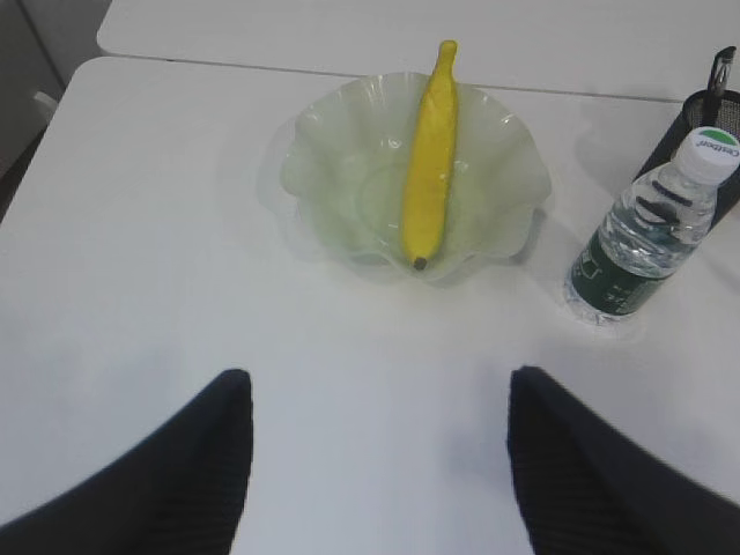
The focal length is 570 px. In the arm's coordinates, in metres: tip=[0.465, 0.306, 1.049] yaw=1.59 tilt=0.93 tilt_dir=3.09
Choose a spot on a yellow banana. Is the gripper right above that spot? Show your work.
Yellow banana: pixel (433, 150)
Spot straight below the gripper: (331, 548)
Offset right in the image: about 0.072 m
Offset up in the image: about 0.302 m
Image right, in the arm's axes = (cos(yaw), sin(yaw)) = (cos(1.59), sin(1.59)) = (-0.019, 1.000)
Image up, in the arm's axes = (-sin(yaw), cos(yaw)) = (-1.000, -0.019)
Move = offset right * image right + offset up * image up = 0.072 * (-0.019, 1.000) + 0.302 * (-1.000, -0.019) = (-0.303, 0.066) m
Target = tip + move = (0.465, 0.306) + (-0.303, 0.066) = (0.162, 0.372) m
Distance to move = sqrt((-0.303)^2 + 0.066^2) = 0.310 m
Lined up (within 0.02 m)? 0.310 >= 0.02, so no
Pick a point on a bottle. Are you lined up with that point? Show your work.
Bottle: pixel (659, 220)
Spot straight below the gripper: (331, 548)
Offset right in the image: about 0.191 m
Offset up in the image: about 0.174 m
Image right, in the arm's axes = (cos(yaw), sin(yaw)) = (cos(1.59), sin(1.59)) = (-0.019, 1.000)
Image up, in the arm's axes = (-sin(yaw), cos(yaw)) = (-1.000, -0.019)
Move = offset right * image right + offset up * image up = 0.191 * (-0.019, 1.000) + 0.174 * (-1.000, -0.019) = (-0.178, 0.188) m
Target = tip + move = (0.465, 0.306) + (-0.178, 0.188) = (0.287, 0.494) m
Distance to move = sqrt((-0.178)^2 + 0.188^2) = 0.259 m
Lined up (within 0.02 m)? 0.259 >= 0.02, so no
